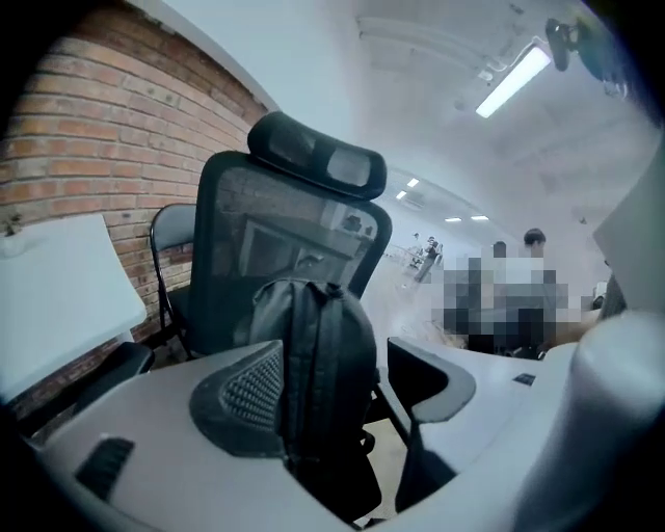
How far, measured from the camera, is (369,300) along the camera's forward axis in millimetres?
2420

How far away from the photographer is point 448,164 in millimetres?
1939

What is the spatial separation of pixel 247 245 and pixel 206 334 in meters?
0.26

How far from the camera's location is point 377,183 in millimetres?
371

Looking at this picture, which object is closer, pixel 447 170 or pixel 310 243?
pixel 310 243

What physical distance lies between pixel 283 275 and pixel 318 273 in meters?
0.09

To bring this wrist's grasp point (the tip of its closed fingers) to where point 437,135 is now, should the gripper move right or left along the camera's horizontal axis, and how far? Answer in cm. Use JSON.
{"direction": "right", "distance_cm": 170.5}

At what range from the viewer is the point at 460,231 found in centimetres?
369.0

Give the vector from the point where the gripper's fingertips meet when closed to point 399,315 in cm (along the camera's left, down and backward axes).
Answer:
(-105.4, 73.9, -219.5)

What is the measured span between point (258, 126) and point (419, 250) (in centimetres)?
496.1

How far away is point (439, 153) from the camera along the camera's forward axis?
6.311 ft

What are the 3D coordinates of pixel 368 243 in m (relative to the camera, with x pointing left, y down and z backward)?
(-0.103, -0.062, -0.440)

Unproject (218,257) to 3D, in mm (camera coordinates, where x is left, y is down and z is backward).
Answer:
(257, -19, -309)

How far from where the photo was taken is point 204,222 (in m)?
0.28

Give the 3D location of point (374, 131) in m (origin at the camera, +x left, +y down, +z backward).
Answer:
(-0.705, -2.242, -2.099)

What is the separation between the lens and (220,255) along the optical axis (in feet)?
1.02

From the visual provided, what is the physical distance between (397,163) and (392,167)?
11.2cm

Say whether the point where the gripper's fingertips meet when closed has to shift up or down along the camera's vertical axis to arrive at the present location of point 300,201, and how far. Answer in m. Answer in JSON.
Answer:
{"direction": "up", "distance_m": 0.213}

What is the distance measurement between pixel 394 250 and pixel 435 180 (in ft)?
8.86

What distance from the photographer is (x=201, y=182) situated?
0.27 meters

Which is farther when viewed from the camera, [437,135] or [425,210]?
[425,210]

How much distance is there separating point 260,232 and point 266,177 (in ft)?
0.44

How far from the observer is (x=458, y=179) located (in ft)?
6.46

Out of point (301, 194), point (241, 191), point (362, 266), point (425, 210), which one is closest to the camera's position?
point (241, 191)

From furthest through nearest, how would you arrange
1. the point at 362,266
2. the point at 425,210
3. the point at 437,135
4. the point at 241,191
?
the point at 425,210 > the point at 437,135 > the point at 362,266 > the point at 241,191

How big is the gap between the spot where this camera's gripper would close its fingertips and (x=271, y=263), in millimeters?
302
